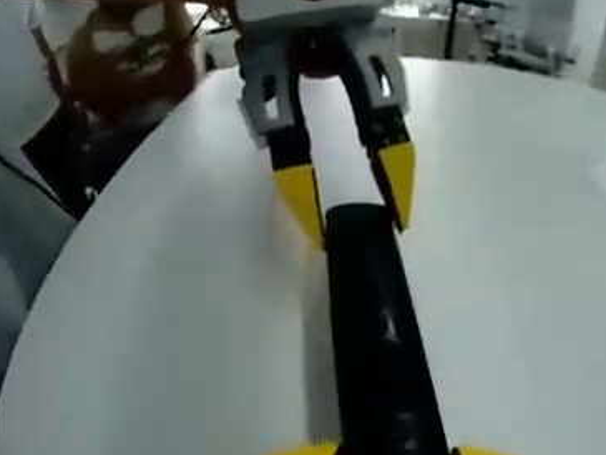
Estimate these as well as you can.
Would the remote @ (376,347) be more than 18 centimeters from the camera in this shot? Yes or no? No
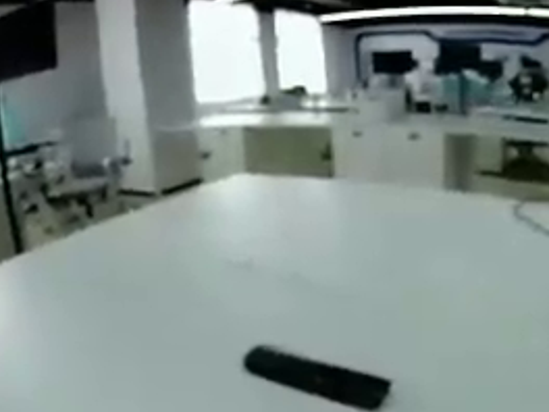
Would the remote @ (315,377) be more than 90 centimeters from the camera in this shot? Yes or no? No
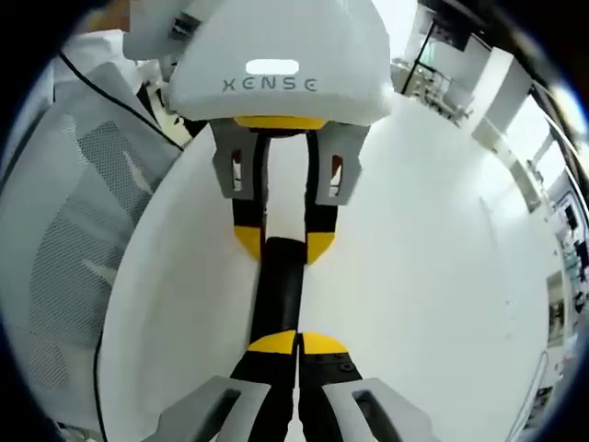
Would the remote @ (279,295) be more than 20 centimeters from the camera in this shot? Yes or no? No
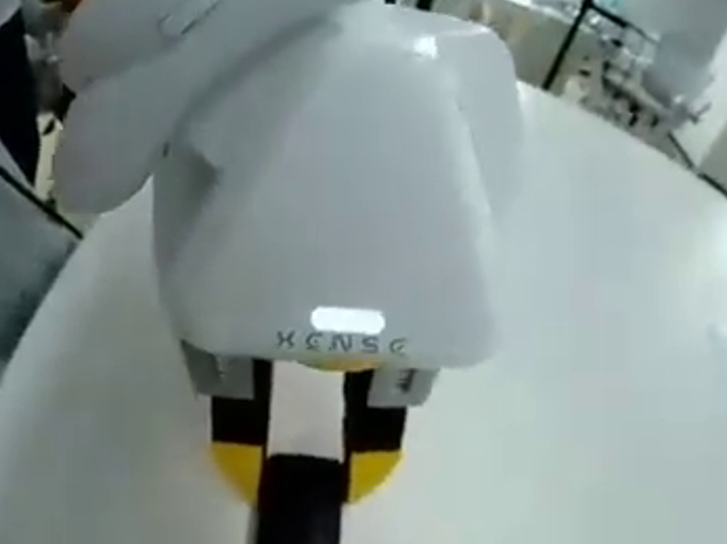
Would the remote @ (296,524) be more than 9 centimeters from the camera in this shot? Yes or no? Yes
